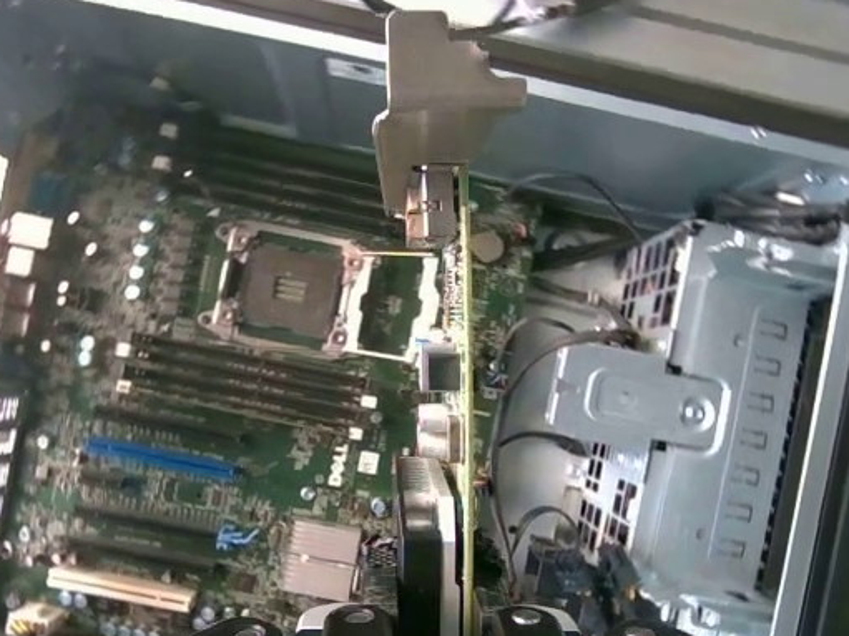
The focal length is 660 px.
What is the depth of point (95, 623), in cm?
40.0
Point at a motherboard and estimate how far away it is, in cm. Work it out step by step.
Location: (233, 347)
Opposite edges: (29, 366), (493, 411)
Apparent span = √((493 − 29)² + (411 − 366)²) = 466 px
Actual span ≈ 28.7 cm
Distance = focal length × actual span ÷ apparent span = 660 × 28.7 ÷ 466 = 40.6 cm
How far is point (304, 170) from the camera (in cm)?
40.4
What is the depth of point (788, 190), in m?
0.321
